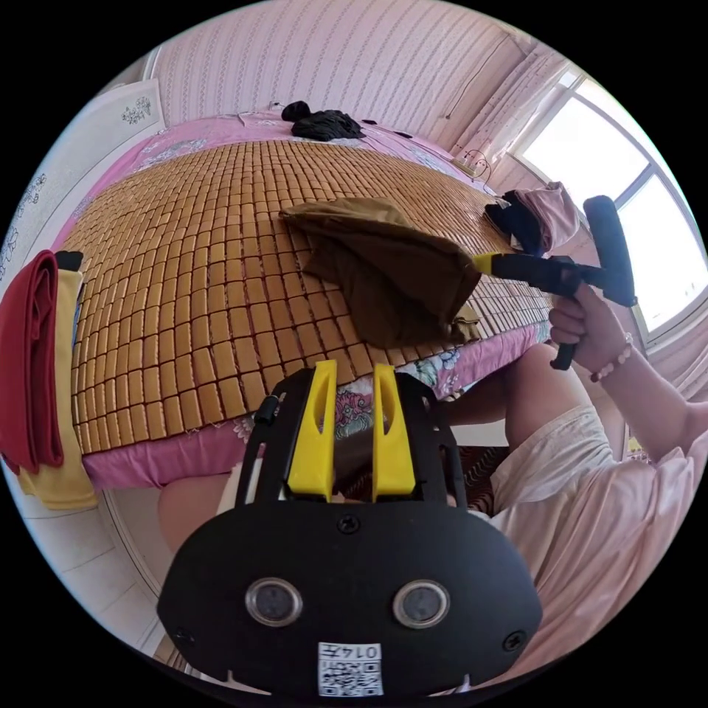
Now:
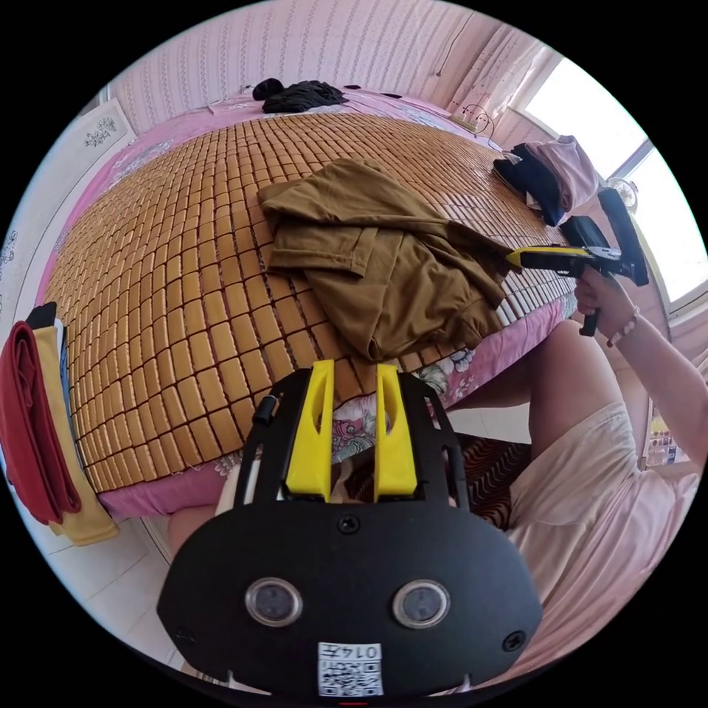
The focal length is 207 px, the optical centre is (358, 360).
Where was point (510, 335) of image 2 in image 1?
[488, 347]
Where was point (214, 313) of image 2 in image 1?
[255, 294]
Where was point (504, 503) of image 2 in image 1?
[487, 492]
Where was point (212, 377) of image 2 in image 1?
[248, 344]
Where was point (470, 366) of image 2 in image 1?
[455, 367]
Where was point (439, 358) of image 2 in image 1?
[432, 355]
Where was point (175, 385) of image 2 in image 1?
[208, 347]
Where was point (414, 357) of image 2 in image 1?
[412, 350]
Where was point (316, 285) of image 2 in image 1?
[342, 287]
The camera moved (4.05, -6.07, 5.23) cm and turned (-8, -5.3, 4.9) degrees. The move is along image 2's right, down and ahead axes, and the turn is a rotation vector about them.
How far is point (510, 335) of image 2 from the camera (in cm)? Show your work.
Match in image 1: (488, 347)
Lens distortion: too large to triangulate
Depth ≈ 29.8 cm
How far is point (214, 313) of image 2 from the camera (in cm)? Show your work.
Match in image 1: (255, 294)
Lens distortion: too large to triangulate
Depth ≈ 20.8 cm
